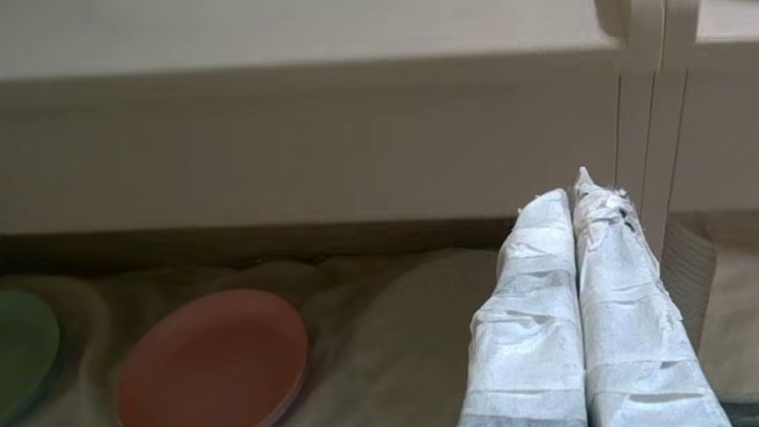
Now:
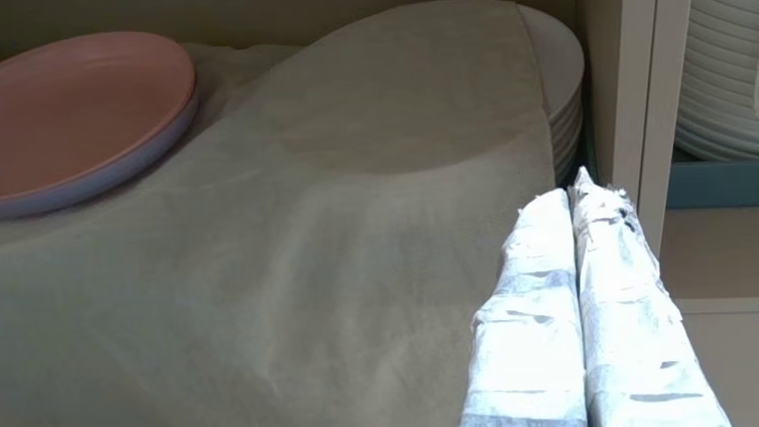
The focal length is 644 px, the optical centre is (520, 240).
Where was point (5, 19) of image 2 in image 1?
[141, 239]
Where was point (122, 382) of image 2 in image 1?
out of view
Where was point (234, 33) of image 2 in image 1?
[315, 249]
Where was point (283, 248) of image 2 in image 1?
out of view
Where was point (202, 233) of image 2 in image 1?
out of view
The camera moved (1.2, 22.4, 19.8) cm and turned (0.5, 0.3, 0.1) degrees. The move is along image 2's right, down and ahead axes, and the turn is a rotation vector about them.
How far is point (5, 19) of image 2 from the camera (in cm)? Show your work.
Same point in image 1: (141, 239)
Lens distortion: too large to triangulate
Estimated depth ≈ 62.6 cm
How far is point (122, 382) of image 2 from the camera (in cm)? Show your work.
Same point in image 1: out of view, so can't triangulate
Estimated depth ≈ 43.0 cm
